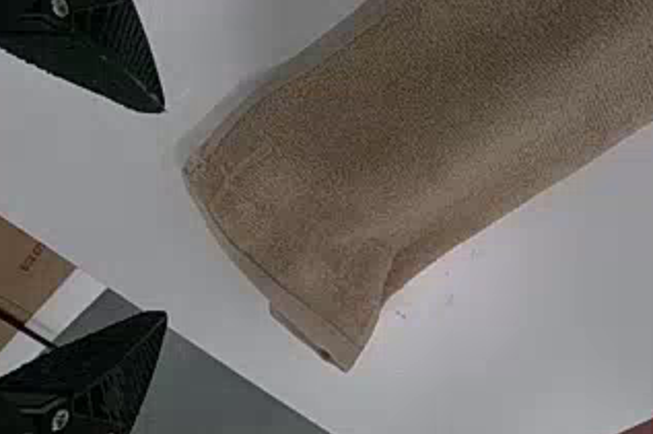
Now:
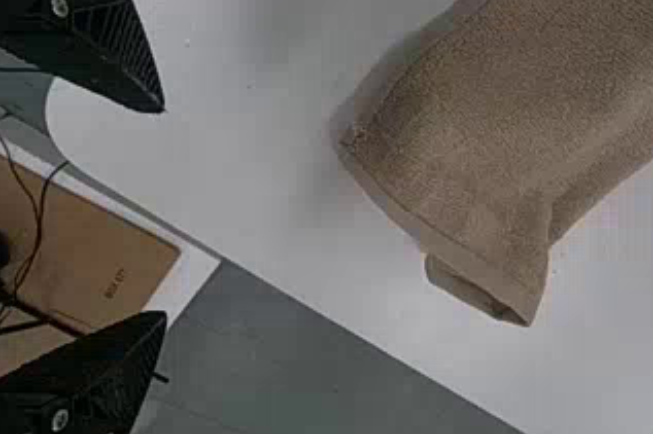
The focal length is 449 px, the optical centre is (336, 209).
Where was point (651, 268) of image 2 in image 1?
[496, 324]
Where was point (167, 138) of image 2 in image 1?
[6, 138]
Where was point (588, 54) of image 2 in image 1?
[423, 121]
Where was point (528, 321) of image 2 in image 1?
[346, 368]
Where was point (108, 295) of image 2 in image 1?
[24, 268]
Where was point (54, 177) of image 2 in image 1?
out of view
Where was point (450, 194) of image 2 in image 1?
[278, 236]
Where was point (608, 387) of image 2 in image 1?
[457, 429]
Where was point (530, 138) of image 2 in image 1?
[361, 193]
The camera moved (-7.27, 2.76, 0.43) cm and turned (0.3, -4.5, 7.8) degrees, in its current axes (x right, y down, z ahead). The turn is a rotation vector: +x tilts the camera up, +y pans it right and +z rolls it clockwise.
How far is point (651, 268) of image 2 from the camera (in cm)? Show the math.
In image 1: (496, 324)
Lens distortion: small
Without the rotation = (496, 324) rotated by (-0.3, 4.5, -7.8) degrees = (552, 304)
Shift in x = 552 - 651 = -99 px
Pixels from centre = 552 - 336 = 216 px
Depth = (focal length * move right - pixels from centre * move ahead) / shift = (449 * (-7.27) - 216 * 0.43) / (-99) = (-3264.23 - 92.88) / (-99) = -3357.11 / (-99) = 33.9 cm
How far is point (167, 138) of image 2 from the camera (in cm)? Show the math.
In image 1: (6, 138)
Lens distortion: small
Without the rotation = (6, 138) rotated by (-0.3, 4.5, -7.8) degrees = (52, 185)
Shift in x = 52 - 167 = -115 px
Pixels from centre = 52 - 336 = -284 px
Depth = (focal length * move right - pixels from centre * move ahead) / shift = (449 * (-7.27) - (-284) * 0.43) / (-115) = (-3264.23 - (-122.12)) / (-115) = -3142.11 / (-115) = 27.3 cm
